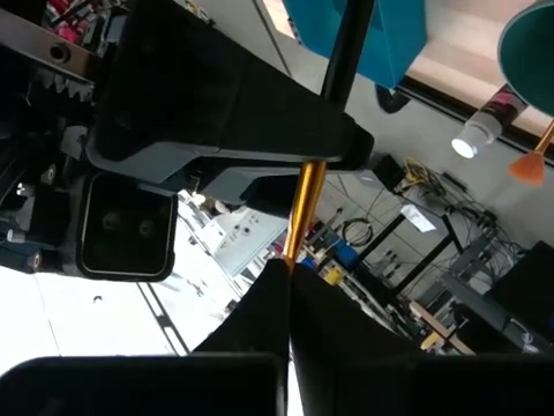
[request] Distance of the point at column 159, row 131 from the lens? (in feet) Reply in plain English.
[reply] Looks like 0.4ft.
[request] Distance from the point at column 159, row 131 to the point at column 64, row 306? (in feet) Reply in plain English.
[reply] approx 12.6ft
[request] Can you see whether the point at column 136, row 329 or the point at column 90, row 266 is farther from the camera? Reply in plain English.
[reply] That's the point at column 136, row 329.
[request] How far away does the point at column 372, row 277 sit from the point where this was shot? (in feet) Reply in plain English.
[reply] 11.0ft or so.
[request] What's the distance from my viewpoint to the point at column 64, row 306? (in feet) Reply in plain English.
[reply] It's about 10.8ft away.
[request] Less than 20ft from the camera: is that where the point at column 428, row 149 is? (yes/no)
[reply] Yes
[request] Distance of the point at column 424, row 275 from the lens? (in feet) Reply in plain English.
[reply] It's 11.0ft away.
